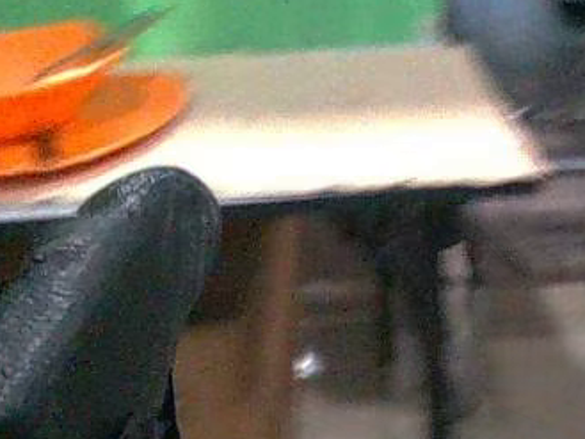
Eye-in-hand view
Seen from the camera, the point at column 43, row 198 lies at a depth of 54.8 cm.
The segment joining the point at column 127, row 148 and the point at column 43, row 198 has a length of 8.9 cm.
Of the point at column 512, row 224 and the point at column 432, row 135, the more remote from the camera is the point at column 512, row 224.
